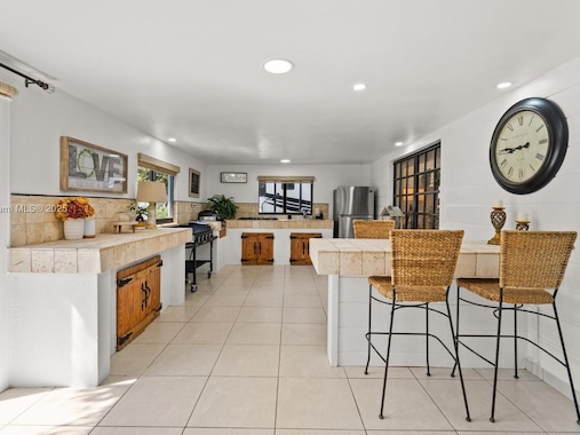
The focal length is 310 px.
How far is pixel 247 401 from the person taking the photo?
201 centimetres

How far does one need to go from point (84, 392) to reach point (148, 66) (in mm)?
2223

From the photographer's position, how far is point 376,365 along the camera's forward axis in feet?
8.06

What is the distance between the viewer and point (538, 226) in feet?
7.59

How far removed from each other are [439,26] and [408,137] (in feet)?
9.26

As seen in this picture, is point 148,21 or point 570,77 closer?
point 148,21

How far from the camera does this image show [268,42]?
178 centimetres

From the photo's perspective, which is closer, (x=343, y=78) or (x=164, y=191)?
(x=343, y=78)

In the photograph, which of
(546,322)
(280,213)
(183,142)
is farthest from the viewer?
(280,213)

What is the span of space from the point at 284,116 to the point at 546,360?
2.98 metres

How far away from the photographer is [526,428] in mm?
1811

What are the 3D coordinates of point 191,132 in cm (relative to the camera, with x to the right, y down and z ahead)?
(-126, -109, 396)

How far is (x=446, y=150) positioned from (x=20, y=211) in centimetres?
404

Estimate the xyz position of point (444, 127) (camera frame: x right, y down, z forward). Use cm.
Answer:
(181, -106, 367)

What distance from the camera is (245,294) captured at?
4.33m

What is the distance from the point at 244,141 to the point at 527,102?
3.27 m

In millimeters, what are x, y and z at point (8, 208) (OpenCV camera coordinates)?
(-1887, -60, 2087)

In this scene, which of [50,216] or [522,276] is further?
[50,216]

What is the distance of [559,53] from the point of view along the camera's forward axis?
1.91 meters

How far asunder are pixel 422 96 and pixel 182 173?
158 inches

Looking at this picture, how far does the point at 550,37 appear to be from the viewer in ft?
5.68

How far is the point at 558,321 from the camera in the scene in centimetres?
202

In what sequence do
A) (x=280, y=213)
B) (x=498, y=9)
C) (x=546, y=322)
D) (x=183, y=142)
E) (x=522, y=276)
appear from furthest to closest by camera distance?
1. (x=280, y=213)
2. (x=183, y=142)
3. (x=546, y=322)
4. (x=522, y=276)
5. (x=498, y=9)
